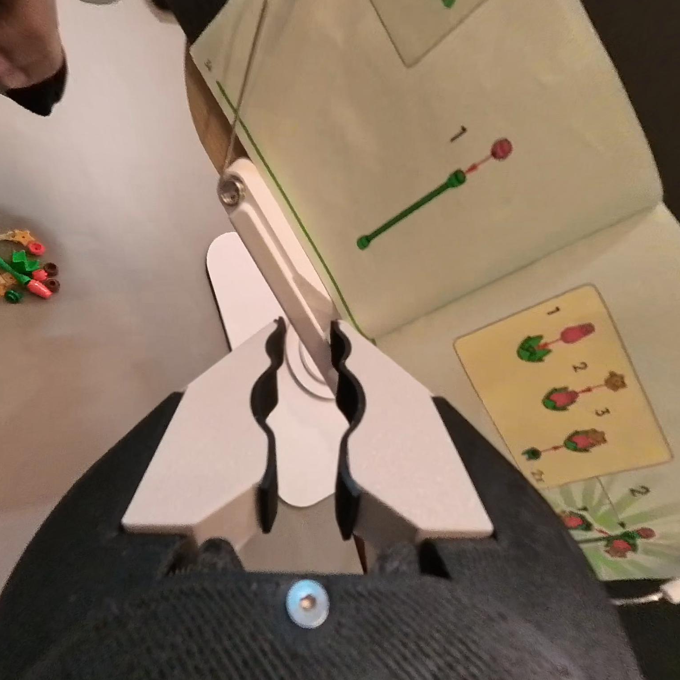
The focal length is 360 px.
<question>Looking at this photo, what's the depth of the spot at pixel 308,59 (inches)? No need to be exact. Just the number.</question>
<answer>5</answer>
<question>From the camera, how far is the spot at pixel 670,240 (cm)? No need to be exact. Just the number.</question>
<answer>11</answer>
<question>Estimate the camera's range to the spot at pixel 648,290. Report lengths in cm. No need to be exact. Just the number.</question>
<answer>11</answer>
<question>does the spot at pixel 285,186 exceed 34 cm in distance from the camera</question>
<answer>No.</answer>
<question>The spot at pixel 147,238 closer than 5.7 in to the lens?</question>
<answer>No.</answer>
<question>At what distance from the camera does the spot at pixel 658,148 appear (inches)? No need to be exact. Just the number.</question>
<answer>4</answer>
